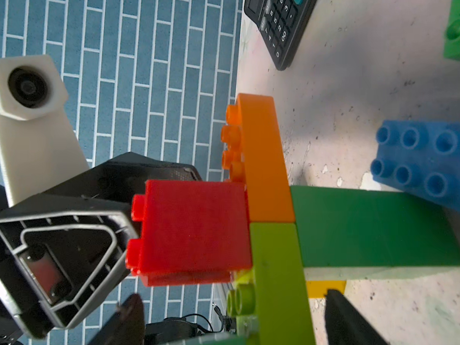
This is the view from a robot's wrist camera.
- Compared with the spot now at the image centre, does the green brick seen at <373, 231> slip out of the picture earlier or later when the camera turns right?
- Later
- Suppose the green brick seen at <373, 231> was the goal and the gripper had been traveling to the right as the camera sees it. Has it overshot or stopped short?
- Stopped short
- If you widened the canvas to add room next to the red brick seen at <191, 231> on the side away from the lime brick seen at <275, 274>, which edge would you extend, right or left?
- Left
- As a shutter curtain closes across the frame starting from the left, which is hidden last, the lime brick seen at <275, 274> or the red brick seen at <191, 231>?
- The lime brick
